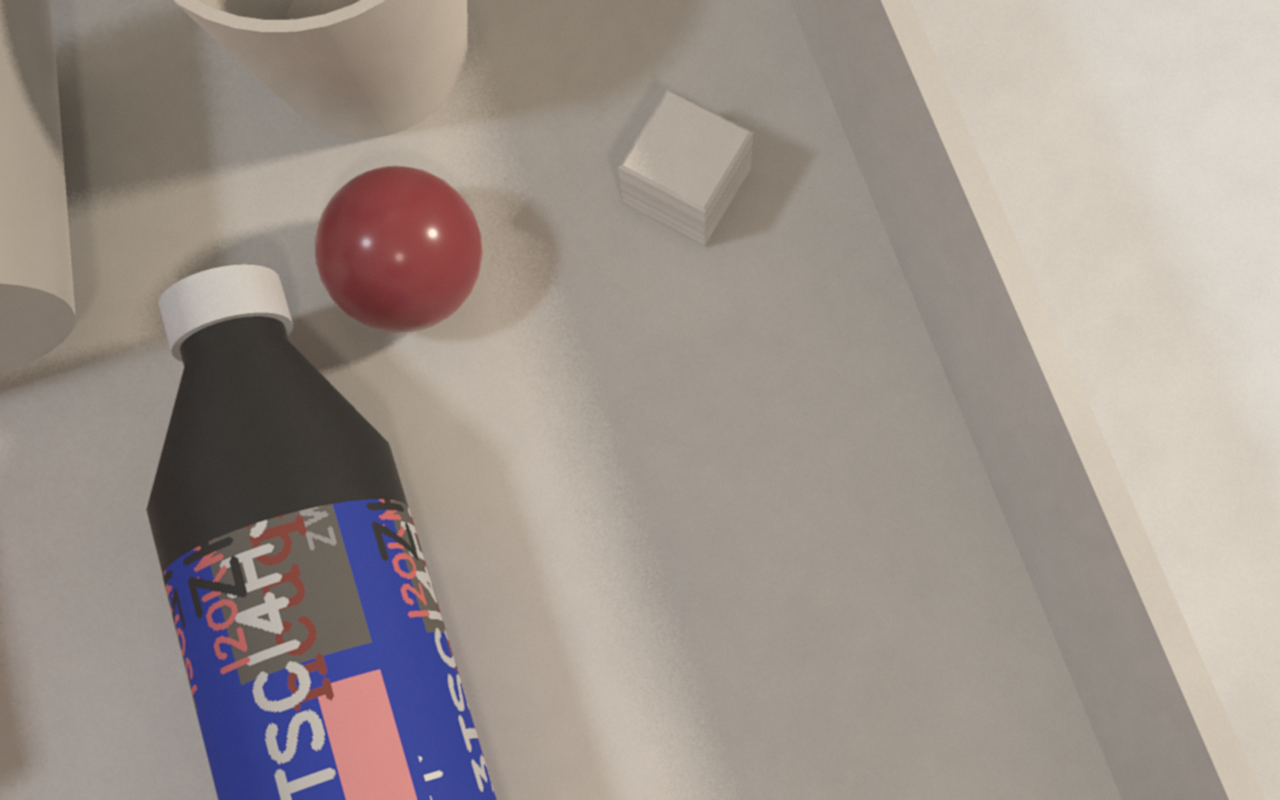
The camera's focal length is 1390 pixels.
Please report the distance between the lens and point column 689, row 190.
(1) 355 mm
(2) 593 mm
1
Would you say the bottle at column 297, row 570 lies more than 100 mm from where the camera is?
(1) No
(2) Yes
2
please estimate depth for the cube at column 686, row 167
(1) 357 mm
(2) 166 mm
1
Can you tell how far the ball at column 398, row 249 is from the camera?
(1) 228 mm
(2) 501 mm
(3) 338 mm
3
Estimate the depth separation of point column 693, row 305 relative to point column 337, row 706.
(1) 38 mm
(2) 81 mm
2
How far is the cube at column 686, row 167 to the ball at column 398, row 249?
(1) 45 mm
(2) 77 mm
2
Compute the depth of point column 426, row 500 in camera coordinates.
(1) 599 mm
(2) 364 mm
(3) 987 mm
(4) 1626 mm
2
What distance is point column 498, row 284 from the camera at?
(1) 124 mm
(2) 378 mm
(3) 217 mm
2
